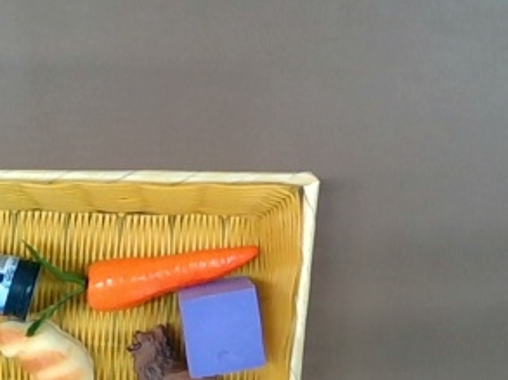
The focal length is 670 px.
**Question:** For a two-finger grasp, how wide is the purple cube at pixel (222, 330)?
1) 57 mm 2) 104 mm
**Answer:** 1

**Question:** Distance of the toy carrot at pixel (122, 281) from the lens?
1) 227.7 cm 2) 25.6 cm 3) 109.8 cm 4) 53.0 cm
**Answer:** 4

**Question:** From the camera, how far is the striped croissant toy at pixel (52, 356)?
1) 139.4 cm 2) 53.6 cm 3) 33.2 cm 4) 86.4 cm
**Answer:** 2

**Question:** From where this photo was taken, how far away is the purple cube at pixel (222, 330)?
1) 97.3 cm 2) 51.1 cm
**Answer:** 2

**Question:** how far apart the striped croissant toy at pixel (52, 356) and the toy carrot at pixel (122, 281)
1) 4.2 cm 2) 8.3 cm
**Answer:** 2

